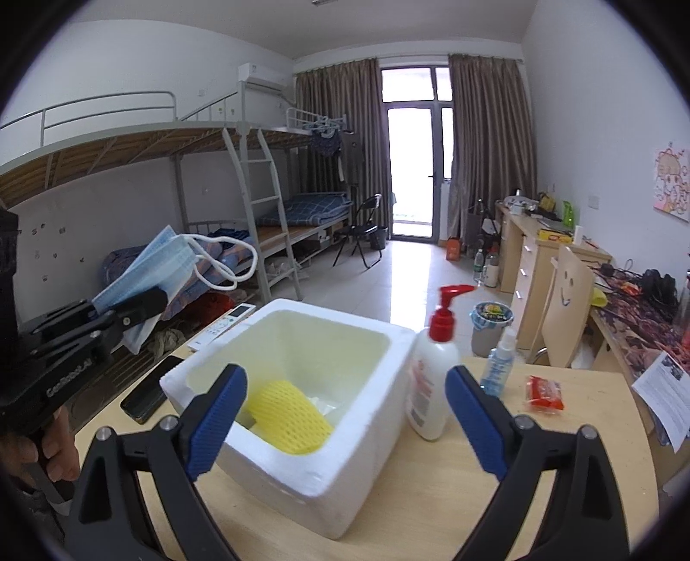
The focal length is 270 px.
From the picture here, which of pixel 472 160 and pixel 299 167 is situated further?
pixel 299 167

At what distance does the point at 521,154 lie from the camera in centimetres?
237.0

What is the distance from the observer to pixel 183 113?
1.804m

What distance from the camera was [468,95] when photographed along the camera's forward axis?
91.58 inches

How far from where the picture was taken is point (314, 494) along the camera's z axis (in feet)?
0.358

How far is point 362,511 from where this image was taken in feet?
0.689

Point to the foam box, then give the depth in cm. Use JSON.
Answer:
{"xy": [328, 488], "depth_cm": 11.4}

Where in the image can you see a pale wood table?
[586, 399]

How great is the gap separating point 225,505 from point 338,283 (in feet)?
7.601

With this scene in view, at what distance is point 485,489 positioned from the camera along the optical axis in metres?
0.209

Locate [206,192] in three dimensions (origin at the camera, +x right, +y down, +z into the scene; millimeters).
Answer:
(-1486, -1091, 2401)

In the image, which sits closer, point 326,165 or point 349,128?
point 349,128

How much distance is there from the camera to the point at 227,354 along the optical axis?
236mm

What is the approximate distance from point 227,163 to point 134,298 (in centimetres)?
310.9

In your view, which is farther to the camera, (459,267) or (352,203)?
(352,203)

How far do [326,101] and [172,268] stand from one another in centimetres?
400.6

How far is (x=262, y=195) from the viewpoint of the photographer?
125.71 inches

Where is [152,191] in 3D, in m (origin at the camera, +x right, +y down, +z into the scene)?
(-1.758, -0.934, 1.790)

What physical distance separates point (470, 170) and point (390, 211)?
1.252 meters
